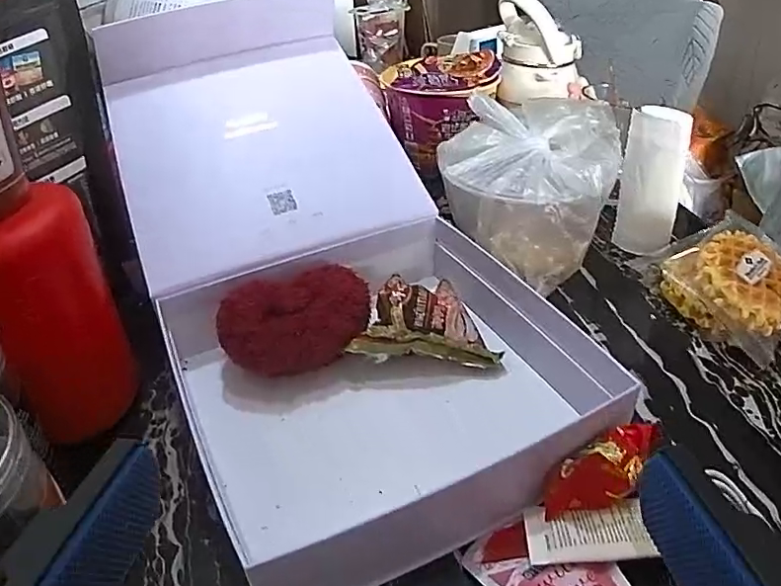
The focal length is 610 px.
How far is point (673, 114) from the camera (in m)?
0.455
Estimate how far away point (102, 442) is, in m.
0.355
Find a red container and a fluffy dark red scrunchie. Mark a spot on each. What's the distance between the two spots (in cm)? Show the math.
Red container: at (32, 266), depth: about 29.0 cm
Fluffy dark red scrunchie: at (295, 323), depth: about 37.7 cm
Offset across the image: about 14.1 cm
Depth offset = 37.7 - 29.0 = 8.7 cm
Straight-line distance = sqrt(offset across the image^2 + depth offset^2) = sqrt(14.1^2 + 8.7^2) = 16.6 cm
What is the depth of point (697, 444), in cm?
33.2
